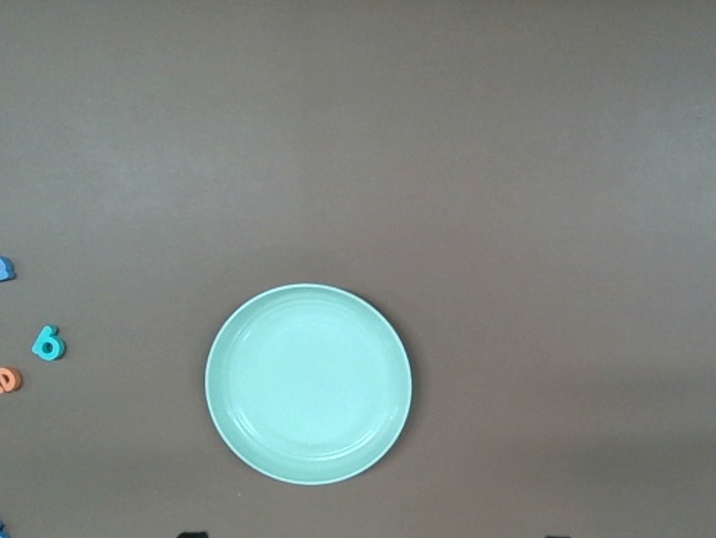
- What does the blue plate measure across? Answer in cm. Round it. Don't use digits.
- twenty centimetres
